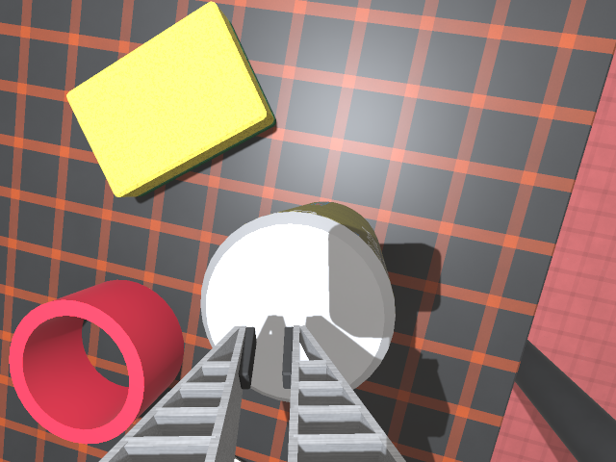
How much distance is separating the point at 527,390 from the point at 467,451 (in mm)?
617

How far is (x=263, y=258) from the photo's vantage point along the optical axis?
0.408ft

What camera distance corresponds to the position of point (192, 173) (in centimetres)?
24.1

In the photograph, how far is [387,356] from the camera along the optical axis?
0.235 meters

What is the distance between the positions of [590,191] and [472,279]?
3.190 feet

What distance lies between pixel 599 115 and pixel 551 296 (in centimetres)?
49.7

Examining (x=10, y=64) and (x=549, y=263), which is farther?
(x=10, y=64)

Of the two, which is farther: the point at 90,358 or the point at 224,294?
the point at 90,358

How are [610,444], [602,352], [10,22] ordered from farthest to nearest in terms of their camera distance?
[602,352] → [610,444] → [10,22]

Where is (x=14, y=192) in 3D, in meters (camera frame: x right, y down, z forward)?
(-0.225, -0.030, 0.265)

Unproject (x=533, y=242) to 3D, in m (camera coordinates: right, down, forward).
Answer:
(0.138, 0.007, 0.212)

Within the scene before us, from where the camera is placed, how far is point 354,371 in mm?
124

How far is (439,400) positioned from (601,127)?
3.381 feet

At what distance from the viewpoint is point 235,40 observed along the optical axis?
0.208 m

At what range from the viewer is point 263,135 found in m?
0.230

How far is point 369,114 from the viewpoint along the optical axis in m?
0.218

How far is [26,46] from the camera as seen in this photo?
0.249 meters
